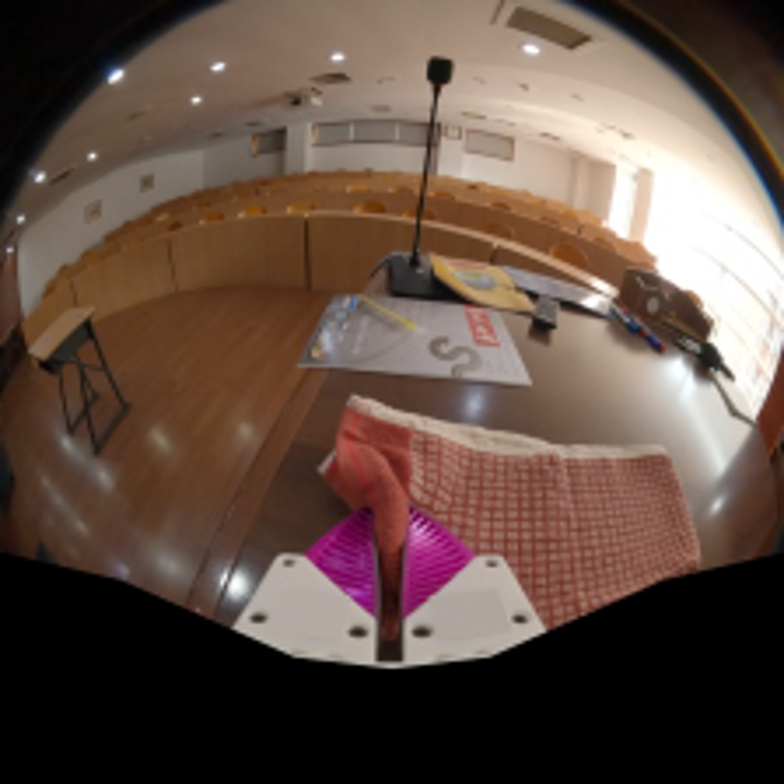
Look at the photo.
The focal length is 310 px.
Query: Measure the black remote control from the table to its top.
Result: 0.7 in
